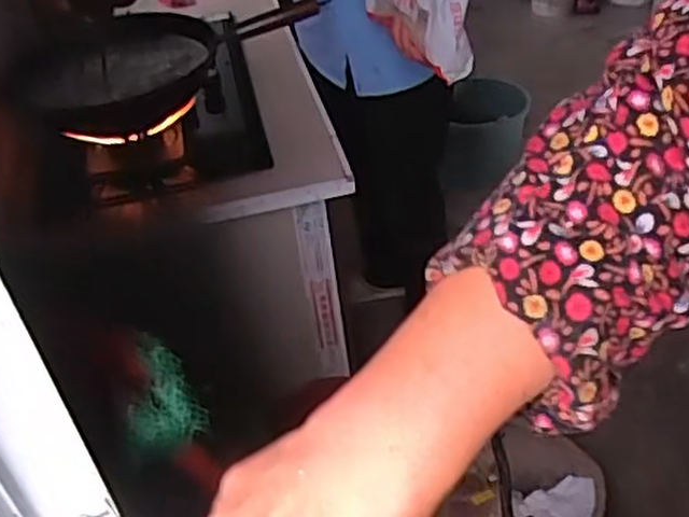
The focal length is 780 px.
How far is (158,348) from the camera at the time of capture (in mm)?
581

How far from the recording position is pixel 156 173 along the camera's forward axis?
131.5 centimetres

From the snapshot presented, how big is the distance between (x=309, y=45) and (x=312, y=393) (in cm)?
65.5

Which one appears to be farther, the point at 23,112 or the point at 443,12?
the point at 23,112

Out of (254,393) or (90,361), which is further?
(254,393)

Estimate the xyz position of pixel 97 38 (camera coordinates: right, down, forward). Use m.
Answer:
(-0.401, -0.358, 1.281)

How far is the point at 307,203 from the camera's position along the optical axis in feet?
4.10

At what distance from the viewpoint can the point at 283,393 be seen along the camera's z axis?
144.9 cm

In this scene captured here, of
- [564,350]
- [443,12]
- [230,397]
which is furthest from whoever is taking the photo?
[230,397]

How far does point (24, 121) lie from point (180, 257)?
31.8 cm

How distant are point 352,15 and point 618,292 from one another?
1.25 m

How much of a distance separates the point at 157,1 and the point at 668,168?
5.408ft

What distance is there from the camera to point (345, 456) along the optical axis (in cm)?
28.9

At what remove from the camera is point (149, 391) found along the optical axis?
0.57m

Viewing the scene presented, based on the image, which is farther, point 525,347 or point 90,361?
point 90,361

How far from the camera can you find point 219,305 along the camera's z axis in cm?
135.7

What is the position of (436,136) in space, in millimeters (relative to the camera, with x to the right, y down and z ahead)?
(232, -307, 1968)

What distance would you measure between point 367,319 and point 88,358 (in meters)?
1.54

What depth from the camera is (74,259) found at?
4.064 ft

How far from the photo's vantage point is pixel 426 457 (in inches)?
11.18

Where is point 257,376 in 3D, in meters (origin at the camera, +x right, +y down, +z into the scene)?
(-0.157, 0.214, 1.428)

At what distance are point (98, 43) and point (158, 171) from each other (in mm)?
226

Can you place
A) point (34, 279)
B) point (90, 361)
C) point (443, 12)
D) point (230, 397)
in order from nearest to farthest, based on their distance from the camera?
point (90, 361) < point (443, 12) < point (34, 279) < point (230, 397)
